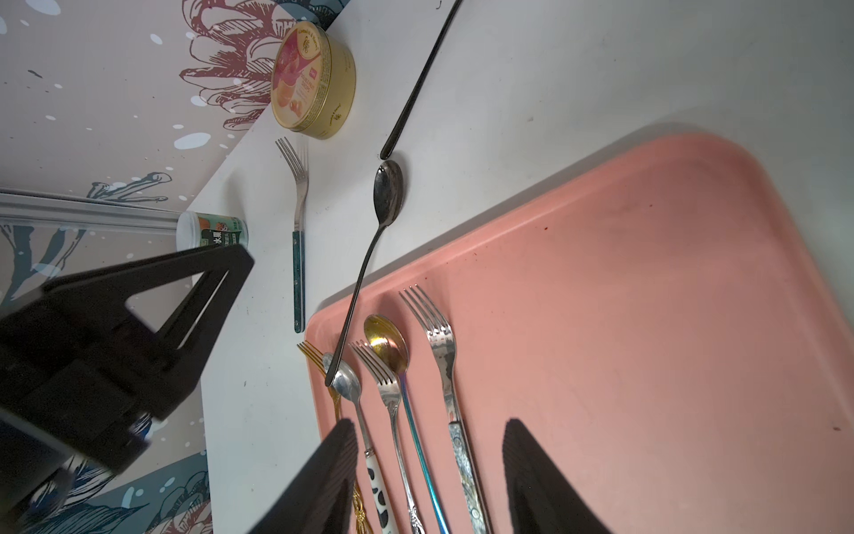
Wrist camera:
Tell me the along-axis distance from the gripper's tips to the spoon at [389, 175]. Tell me briefly.
Roughly 210 millimetres ahead of the tips.
How far apart are the jaw tips and the silver fork at [434, 323]? Tell me briefly.
Approximately 155 millimetres.
Relative to the hand, does the spoon at [389, 175] fall on the left or right? Tell me briefly.
Left!
I need the approach-axis distance from the fingertips to the pink rectangular tray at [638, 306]. Tell me briefly.
Approx. 78 millimetres.
Exercise: find the lateral displacement from the fingertips to the pink rectangular tray. Tell me briefly.
117 millimetres right.
Vertically, in the tool's frame, how far is it from the tool tip's line to the spoon at [389, 175]? Tell me briefly.
A correction of 35 millimetres up.
